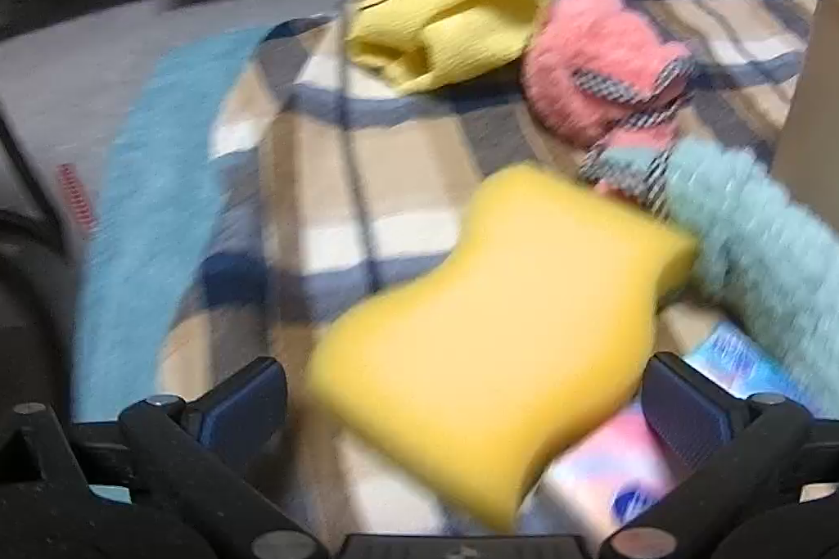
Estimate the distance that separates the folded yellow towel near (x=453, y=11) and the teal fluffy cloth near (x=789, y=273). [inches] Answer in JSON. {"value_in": 5.6}
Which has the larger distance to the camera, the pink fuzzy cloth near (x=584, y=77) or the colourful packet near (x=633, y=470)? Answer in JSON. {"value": "pink fuzzy cloth"}
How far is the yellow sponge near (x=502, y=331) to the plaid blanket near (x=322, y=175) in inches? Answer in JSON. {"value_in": 3.5}
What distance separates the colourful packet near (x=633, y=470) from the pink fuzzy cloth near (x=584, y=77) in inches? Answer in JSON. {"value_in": 4.7}
